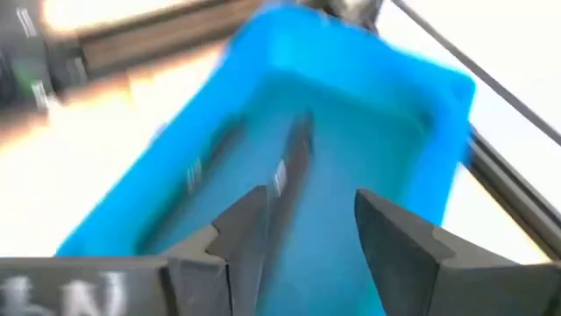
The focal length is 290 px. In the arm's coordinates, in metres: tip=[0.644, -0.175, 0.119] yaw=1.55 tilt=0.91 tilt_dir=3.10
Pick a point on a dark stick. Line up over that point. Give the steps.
Dark stick: at (289, 171)
Going straight down, the gripper lands at: (289, 265)
Error right in the picture ≈ 0.000 m
Error up in the picture ≈ 0.074 m
Picture right, in the arm's axes = (cos(yaw), sin(yaw)) = (cos(1.55), sin(1.55)) = (0.021, 1.000)
Picture up, in the arm's axes = (-sin(yaw), cos(yaw)) = (-1.000, 0.021)
Move = error right × picture right + error up × picture up = 0.000 × (0.021, 1.000) + 0.074 × (-1.000, 0.021) = (-0.074, 0.002) m
Goal = tip + move = (0.644, -0.175) + (-0.074, 0.002) = (0.570, -0.173) m
Distance to move = √((-0.074)² + 0.002²) = 0.074 m
Lined up before moving (within 0.02 m)? 0.074 ≥ 0.02, so no
